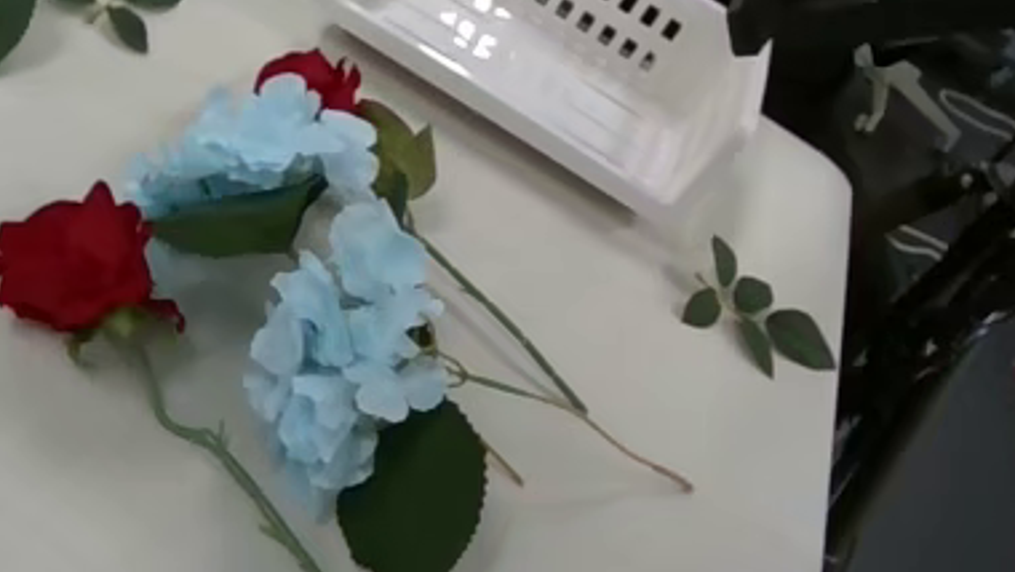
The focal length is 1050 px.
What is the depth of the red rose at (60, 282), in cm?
50.8
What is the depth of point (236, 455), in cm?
53.7
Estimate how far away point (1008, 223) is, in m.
1.140
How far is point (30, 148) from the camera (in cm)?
63.1
